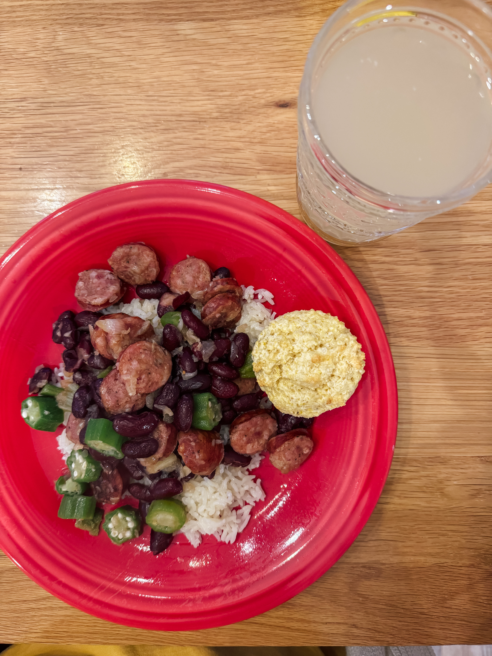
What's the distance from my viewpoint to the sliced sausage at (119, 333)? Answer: 11.6 in
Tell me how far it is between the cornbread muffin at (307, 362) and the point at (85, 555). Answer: 7.2 in
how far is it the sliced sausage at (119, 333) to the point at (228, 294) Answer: 2.8 in
